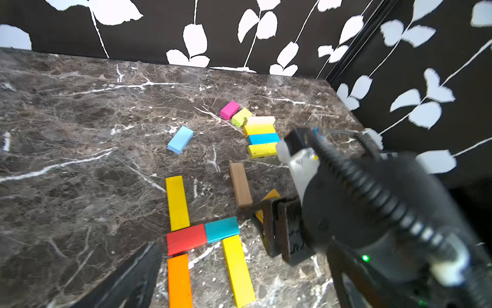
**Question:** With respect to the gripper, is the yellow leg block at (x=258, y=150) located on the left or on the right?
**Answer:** Right

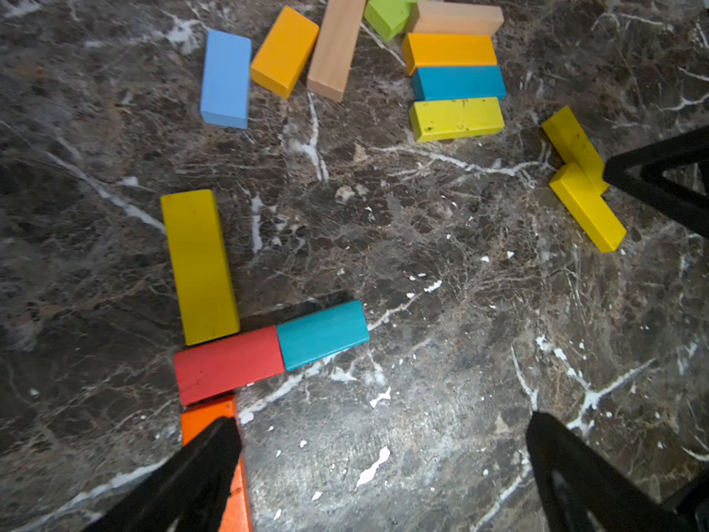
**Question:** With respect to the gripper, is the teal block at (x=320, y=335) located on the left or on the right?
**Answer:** Left

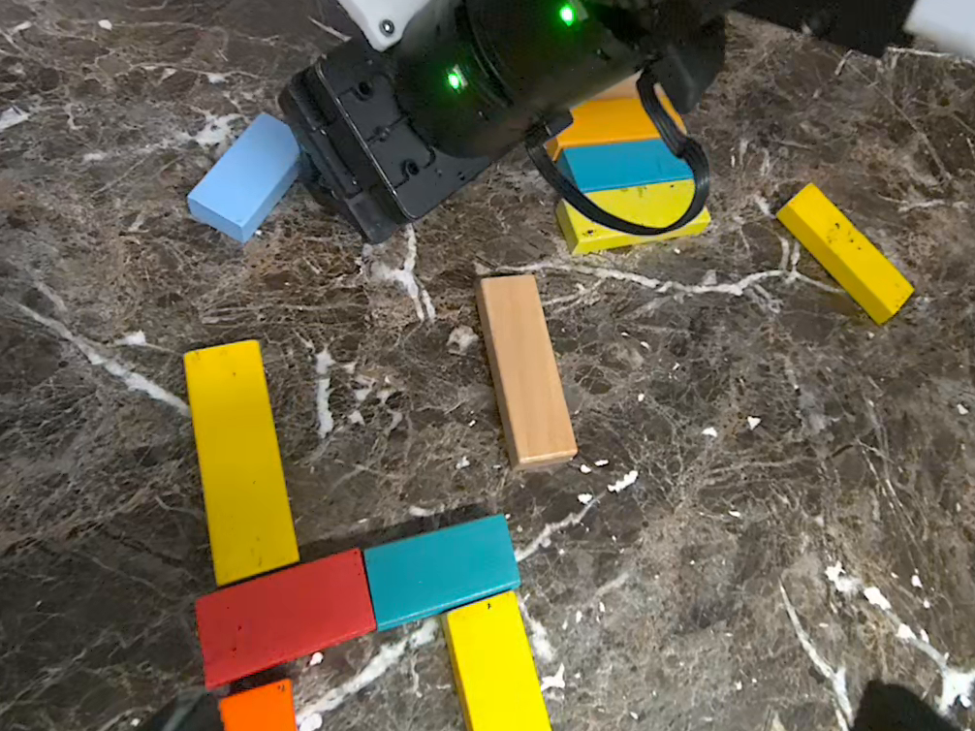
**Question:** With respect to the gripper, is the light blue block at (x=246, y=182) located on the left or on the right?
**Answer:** Left

